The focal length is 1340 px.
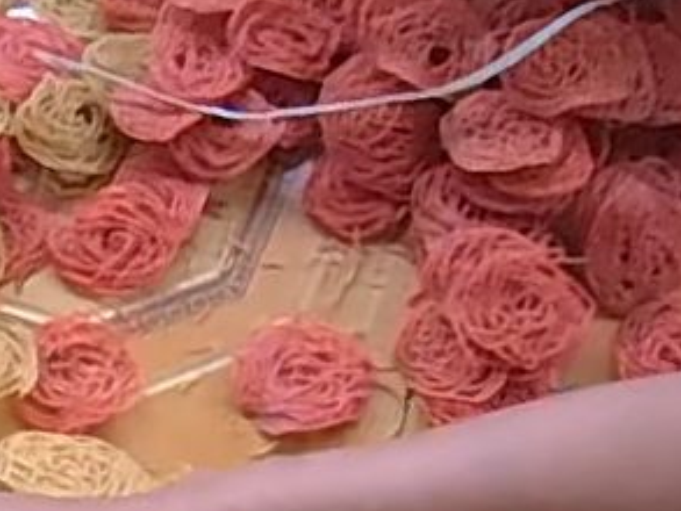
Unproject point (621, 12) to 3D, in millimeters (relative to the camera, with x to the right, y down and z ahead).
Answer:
(146, -127, 717)

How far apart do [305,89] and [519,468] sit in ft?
1.039

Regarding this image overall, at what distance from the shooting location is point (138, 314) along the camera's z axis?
631mm

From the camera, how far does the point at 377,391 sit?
61.1 centimetres

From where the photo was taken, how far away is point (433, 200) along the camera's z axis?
664mm

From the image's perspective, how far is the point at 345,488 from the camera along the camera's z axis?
1.411ft

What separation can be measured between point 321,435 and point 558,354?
0.375 feet

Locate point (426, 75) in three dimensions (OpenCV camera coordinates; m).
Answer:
(0.042, -0.090, 0.679)

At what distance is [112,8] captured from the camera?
0.737 metres

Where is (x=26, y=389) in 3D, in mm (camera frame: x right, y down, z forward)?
(-140, 59, 584)

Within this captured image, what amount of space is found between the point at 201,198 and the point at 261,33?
4.06 inches

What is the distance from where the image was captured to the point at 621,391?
0.441m

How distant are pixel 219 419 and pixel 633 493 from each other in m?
0.229

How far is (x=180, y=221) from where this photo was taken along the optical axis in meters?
0.656

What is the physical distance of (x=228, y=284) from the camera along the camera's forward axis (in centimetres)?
64.8

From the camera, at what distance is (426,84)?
2.216ft
